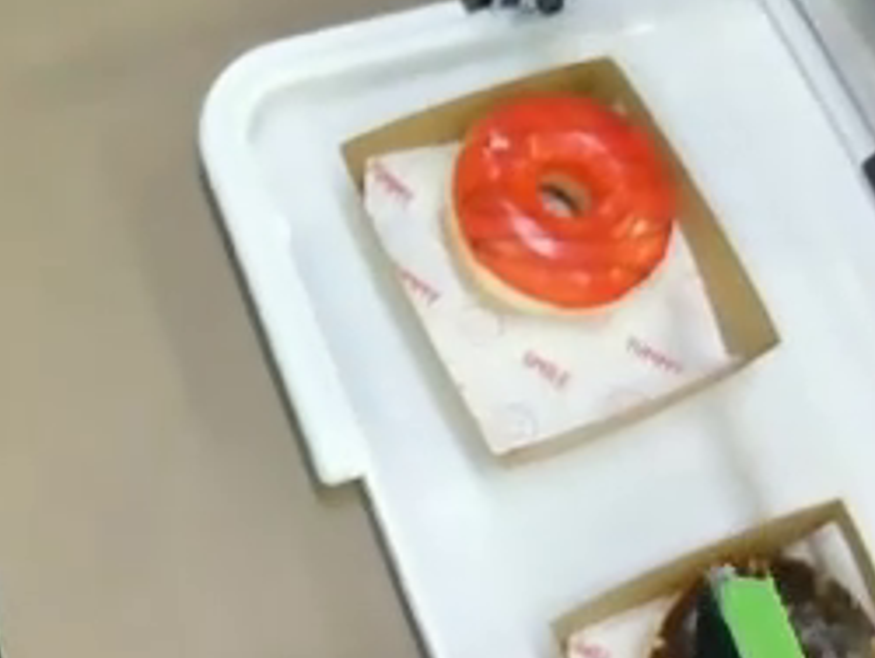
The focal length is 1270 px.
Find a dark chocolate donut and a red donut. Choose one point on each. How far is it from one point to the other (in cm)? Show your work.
Dark chocolate donut: pixel (845, 649), depth ~ 41.4 cm
Red donut: pixel (565, 194), depth ~ 51.0 cm
Offset in the image plane ~ 18.8 cm
Depth offset = 51.0 - 41.4 = 9.6 cm
Straight-line distance = sqrt(offset in the image plane**2 + depth offset**2) = sqrt(18.8**2 + 9.6**2) = 21.1 cm
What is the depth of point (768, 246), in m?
0.516
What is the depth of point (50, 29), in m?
0.539
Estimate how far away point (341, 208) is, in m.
0.501
